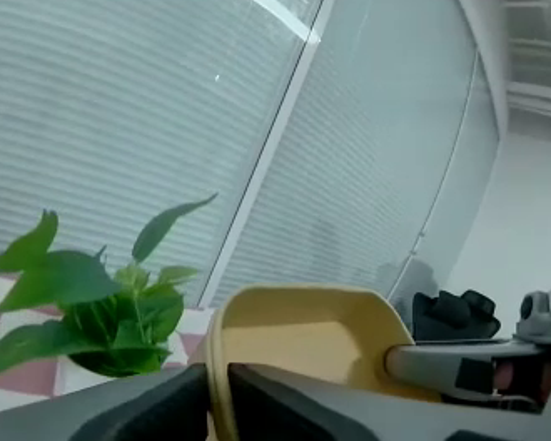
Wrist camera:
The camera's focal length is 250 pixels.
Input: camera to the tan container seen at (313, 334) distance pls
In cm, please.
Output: around 16.5 centimetres
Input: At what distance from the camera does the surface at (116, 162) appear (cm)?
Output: around 42.1 centimetres
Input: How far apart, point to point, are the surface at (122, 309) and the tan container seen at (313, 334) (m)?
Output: around 0.152 metres
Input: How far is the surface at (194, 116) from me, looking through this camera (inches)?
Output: around 19.1 inches
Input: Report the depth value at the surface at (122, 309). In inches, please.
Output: around 6.8 inches
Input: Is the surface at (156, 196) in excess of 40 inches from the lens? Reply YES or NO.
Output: NO
